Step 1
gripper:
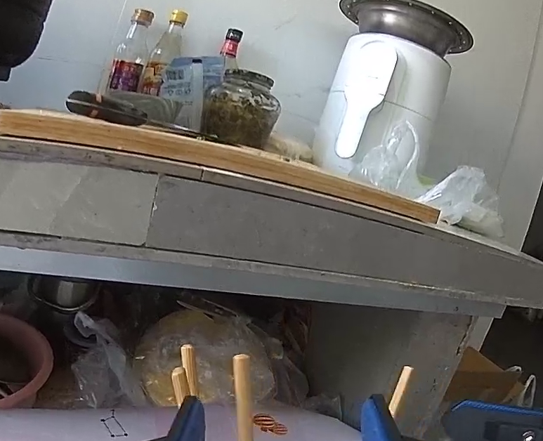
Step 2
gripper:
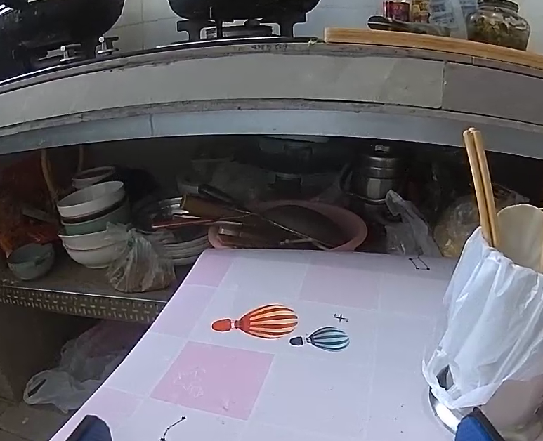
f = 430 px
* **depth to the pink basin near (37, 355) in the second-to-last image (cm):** 53.9
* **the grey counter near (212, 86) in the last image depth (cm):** 49.8
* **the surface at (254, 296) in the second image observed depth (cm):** 52.3
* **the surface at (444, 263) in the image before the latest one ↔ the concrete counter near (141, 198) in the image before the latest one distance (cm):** 32.8
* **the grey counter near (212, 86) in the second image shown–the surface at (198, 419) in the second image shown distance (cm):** 36.7
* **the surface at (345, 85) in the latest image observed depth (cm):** 46.6
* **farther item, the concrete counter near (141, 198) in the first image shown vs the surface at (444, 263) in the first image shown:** surface at (444, 263) in the first image shown
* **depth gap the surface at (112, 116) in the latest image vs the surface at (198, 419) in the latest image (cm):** 20.0
